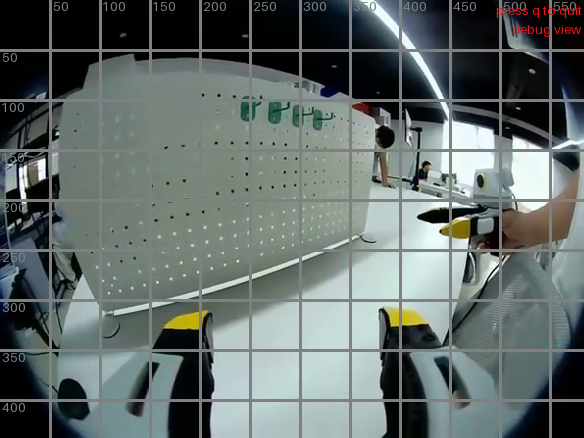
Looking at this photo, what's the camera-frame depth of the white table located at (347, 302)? Roughly 12.5 inches.
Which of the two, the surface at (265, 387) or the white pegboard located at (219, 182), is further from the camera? The white pegboard located at (219, 182).
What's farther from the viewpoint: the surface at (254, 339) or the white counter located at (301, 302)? The white counter located at (301, 302).
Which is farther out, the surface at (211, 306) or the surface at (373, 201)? The surface at (373, 201).
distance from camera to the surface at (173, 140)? Roughly 8.5 inches.
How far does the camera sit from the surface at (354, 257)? Roughly 18.6 inches.
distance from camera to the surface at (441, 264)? Roughly 16.7 inches.
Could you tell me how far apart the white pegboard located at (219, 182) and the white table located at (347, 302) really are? Roughly 11.7 inches.
